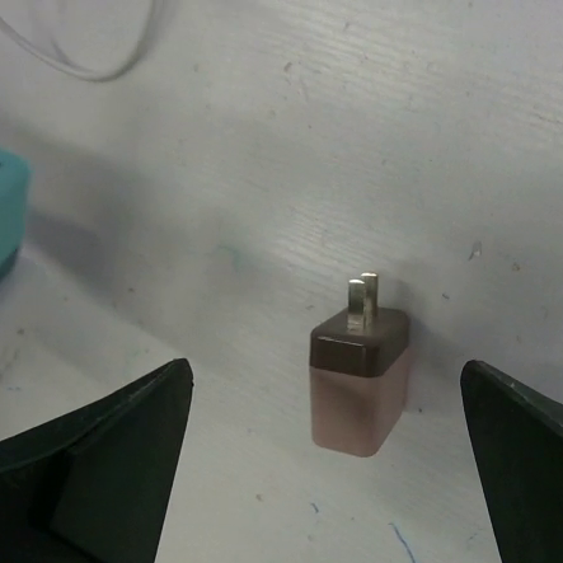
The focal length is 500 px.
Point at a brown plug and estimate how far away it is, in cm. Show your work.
Location: (359, 355)
Edge pixels: (356, 455), (362, 276)
Size in the image = sqrt((362 - 356)^2 + (455 - 276)^2) = 179 px
Real size: about 6.2 cm
Depth = focal length * real size / size in the image = 500 * 6.2 / 179 = 17.3 cm
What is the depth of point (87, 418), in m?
0.098
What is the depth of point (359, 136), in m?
0.188
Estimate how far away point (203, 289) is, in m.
0.234
